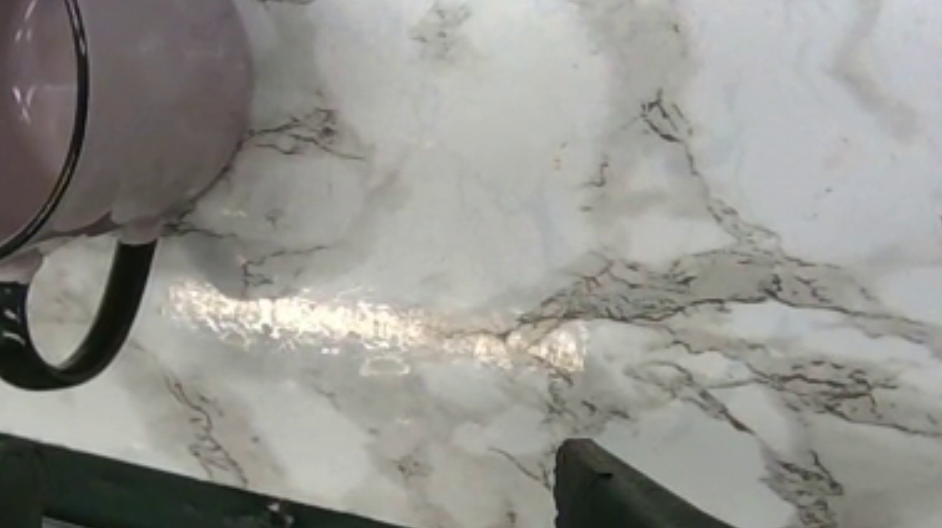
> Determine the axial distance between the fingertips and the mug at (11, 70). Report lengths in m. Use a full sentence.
To be level with the mug at (11, 70), the gripper must still advance 0.166 m.
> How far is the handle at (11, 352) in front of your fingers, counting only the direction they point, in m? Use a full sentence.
In the pointing direction, the distance still to close between the jaws and the handle at (11, 352) is 0.067 m.
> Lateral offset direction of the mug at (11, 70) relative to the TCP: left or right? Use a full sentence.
The lateral correction needed for the mug at (11, 70) is to the left.
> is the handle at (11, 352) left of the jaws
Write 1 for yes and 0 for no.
1
